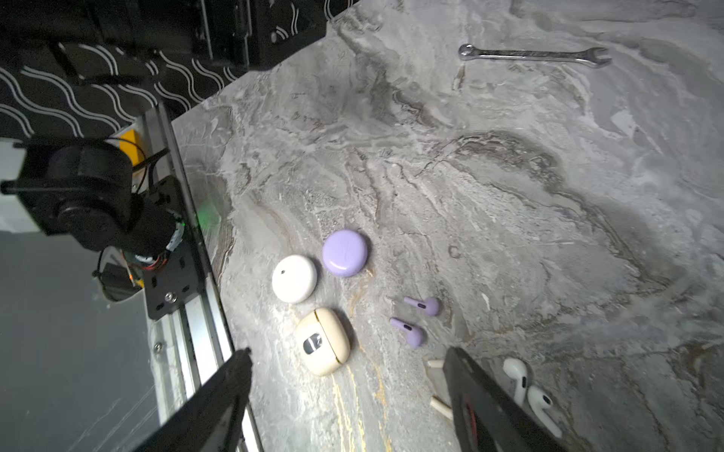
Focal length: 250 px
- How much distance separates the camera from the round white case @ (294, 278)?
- ~268 mm
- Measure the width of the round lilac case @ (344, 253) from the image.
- ~50 mm
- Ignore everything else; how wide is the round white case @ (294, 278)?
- ~50 mm
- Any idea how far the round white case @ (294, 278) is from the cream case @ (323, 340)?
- ~67 mm
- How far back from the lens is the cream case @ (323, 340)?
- ~233 mm
